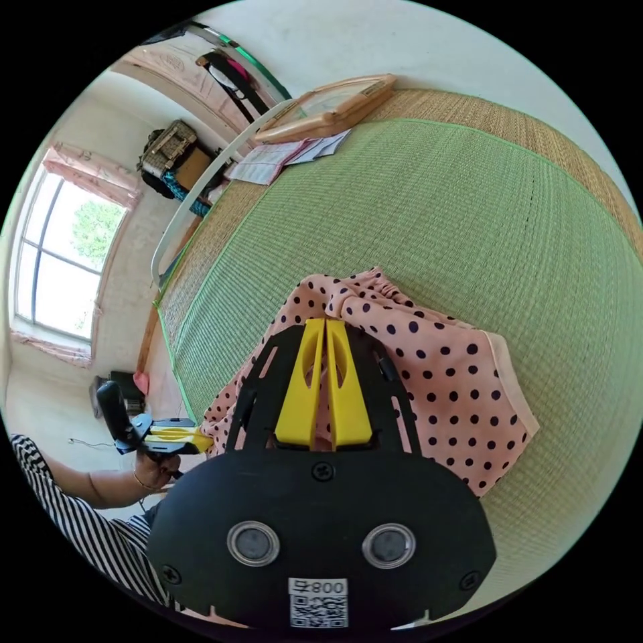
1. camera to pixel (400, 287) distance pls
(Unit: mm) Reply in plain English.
Pixel (400, 287) sits 179 mm from the camera.
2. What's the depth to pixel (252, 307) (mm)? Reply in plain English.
Looking through the camera, pixel (252, 307) is about 271 mm away.
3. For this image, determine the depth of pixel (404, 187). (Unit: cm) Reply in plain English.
The estimated depth of pixel (404, 187) from the camera is 19.7 cm.
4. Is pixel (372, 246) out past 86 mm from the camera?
Yes
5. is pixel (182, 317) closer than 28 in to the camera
Yes
